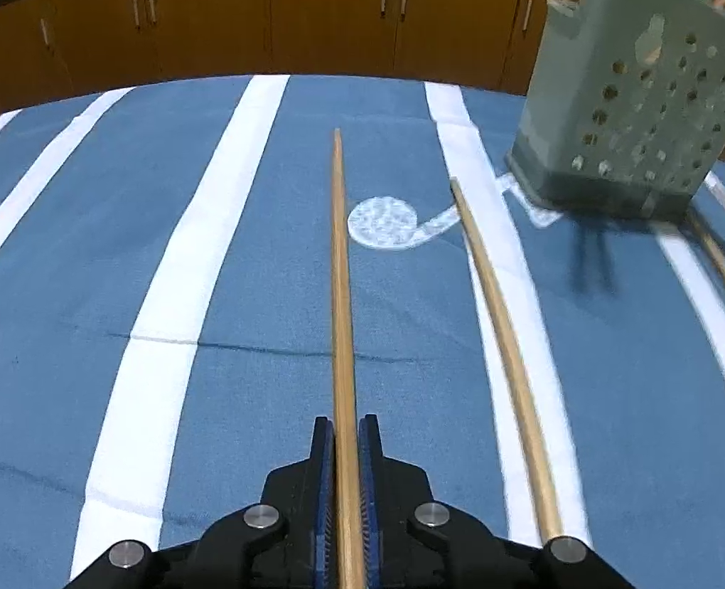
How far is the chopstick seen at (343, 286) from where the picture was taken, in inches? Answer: 6.4 in
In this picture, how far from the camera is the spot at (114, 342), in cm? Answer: 14.7 cm
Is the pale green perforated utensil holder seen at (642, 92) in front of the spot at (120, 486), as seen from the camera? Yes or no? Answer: no
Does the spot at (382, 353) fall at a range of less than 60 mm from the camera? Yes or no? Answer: no
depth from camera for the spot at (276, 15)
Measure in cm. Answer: 112.2 cm
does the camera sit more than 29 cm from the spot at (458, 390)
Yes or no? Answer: no
